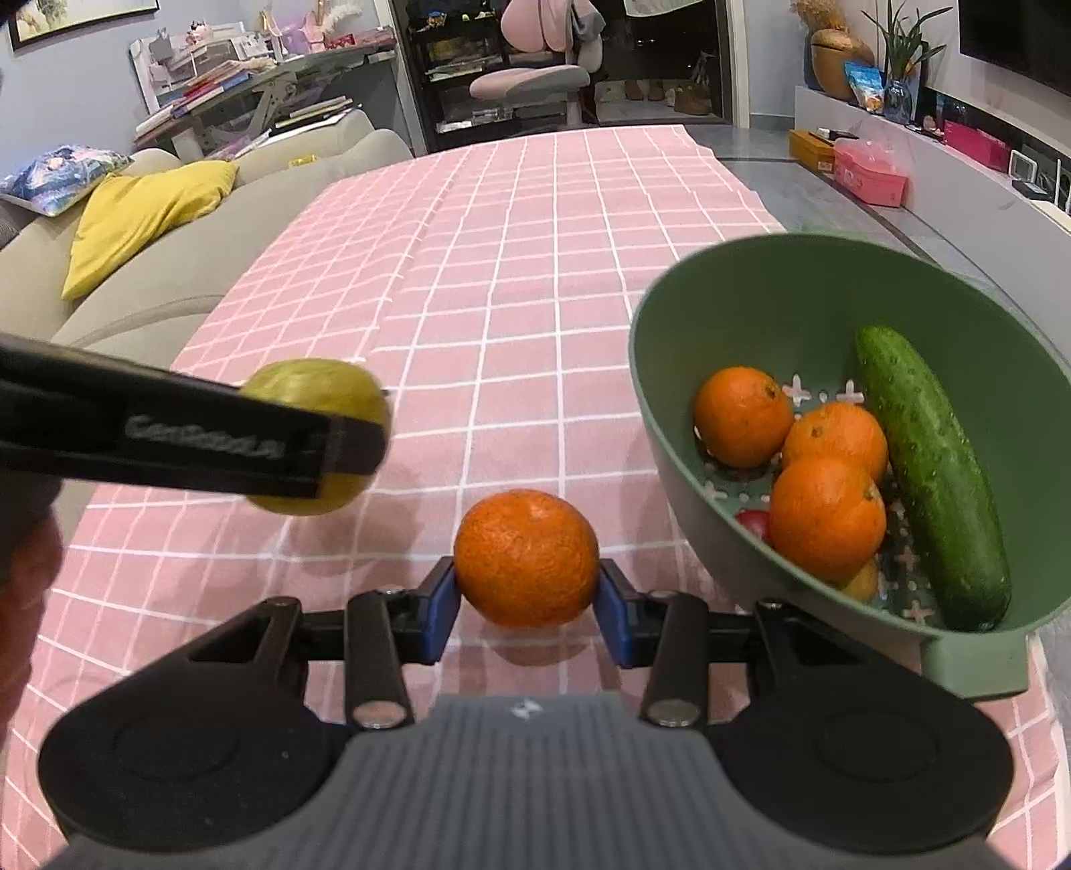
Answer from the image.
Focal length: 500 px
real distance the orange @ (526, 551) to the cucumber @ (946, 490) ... 0.143 meters.
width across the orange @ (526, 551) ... 0.038 meters.
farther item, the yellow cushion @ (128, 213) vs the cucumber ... The yellow cushion.
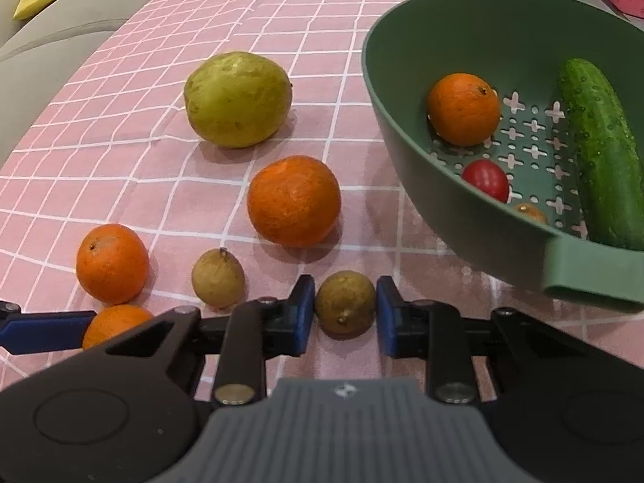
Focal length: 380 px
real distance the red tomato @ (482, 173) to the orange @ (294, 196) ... 0.092 meters.
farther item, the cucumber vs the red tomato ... The red tomato.
